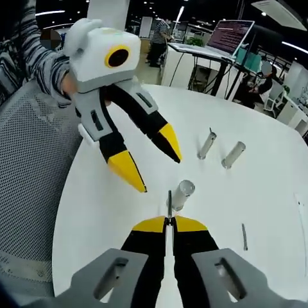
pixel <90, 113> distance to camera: 0.126 metres
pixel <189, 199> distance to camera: 0.208 metres
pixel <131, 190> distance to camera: 0.209 metres
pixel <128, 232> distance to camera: 0.166 metres
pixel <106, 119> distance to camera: 0.133 metres
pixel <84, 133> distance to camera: 0.122 metres
